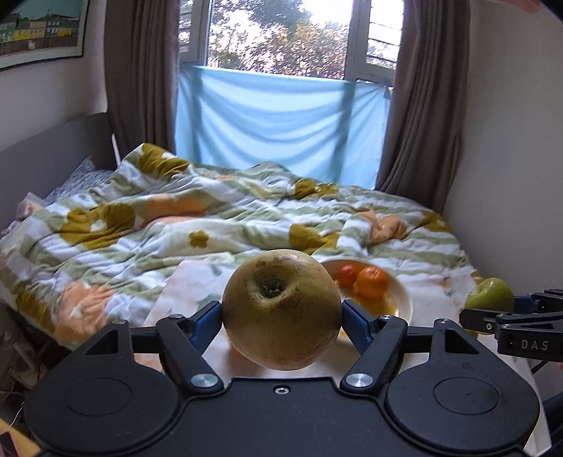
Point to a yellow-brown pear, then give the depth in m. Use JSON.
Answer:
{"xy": [282, 309], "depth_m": 0.114}

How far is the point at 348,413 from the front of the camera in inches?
1.96

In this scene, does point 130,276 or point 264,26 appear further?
point 264,26

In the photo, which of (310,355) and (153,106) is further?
(153,106)

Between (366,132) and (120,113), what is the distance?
5.005 feet

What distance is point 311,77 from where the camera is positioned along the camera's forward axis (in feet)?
4.238

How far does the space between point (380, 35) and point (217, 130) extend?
1.192 m

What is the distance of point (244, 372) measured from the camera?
1.033 feet

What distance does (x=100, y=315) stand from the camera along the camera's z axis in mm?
558

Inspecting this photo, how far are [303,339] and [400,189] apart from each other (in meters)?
1.550

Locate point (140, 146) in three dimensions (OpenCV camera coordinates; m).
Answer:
(-0.659, -0.462, 1.036)

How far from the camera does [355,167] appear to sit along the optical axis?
5.163ft

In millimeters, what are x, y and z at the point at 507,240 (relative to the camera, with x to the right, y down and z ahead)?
(936, -23, 794)

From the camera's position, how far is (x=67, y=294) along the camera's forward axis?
1.881 ft

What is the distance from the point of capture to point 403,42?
96.5 cm

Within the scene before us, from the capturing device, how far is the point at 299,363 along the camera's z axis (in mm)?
118

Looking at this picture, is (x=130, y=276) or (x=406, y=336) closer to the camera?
(x=406, y=336)

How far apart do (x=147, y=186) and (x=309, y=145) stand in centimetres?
97.1
